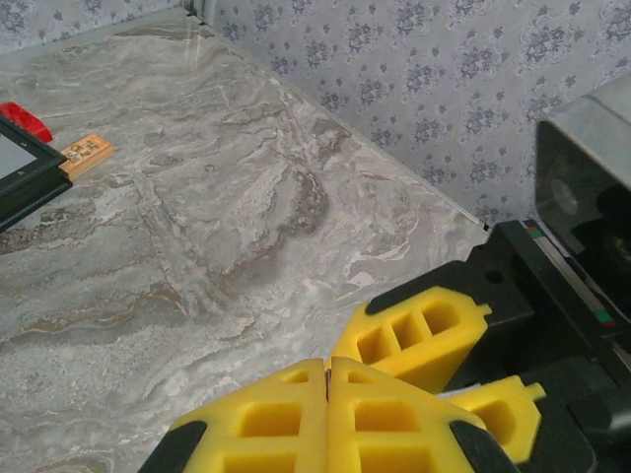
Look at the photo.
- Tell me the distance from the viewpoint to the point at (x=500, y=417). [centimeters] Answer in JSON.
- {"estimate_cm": 10.6}
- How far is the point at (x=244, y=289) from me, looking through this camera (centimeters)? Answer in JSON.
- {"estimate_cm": 41.2}
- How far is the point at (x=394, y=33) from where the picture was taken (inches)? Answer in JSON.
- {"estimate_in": 23.1}
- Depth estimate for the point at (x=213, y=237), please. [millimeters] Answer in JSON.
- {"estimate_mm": 433}
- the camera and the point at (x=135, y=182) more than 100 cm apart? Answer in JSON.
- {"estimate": false}
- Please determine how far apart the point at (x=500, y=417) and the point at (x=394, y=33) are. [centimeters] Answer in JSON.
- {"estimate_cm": 60.6}
